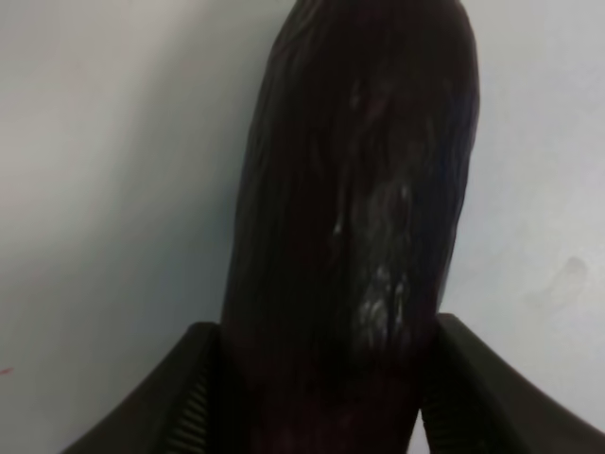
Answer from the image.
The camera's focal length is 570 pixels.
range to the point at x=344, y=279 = 9.1 cm
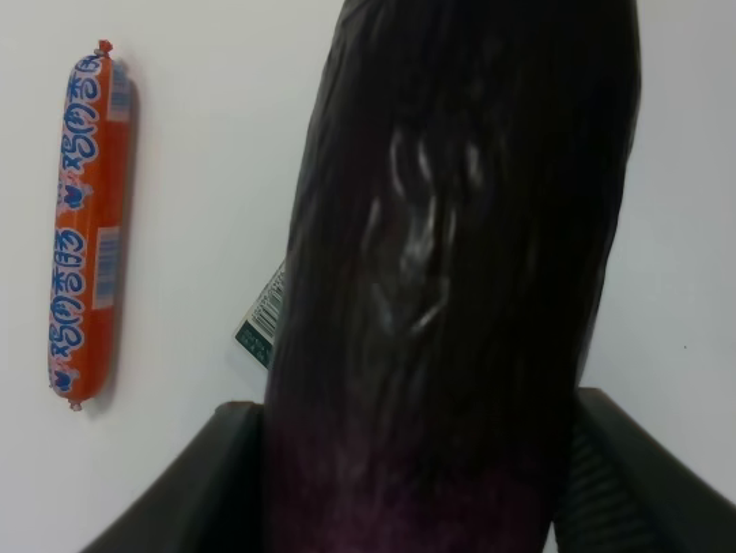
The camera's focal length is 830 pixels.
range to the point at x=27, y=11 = 41.3 cm
